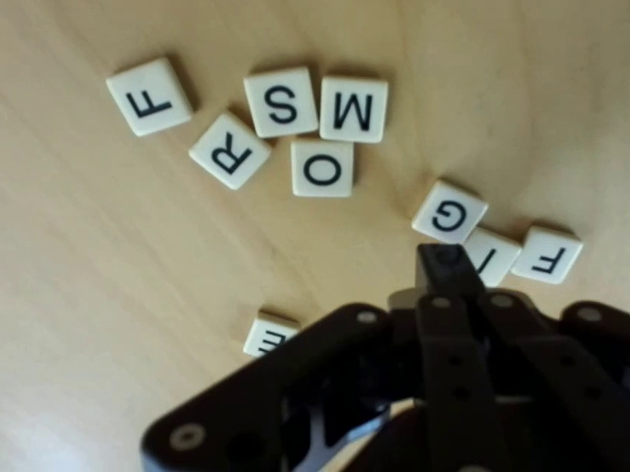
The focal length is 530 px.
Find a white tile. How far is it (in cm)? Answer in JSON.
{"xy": [145, 89], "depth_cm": 14.9}
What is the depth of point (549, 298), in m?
0.19
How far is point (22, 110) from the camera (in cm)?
15.8
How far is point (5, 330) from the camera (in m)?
0.20
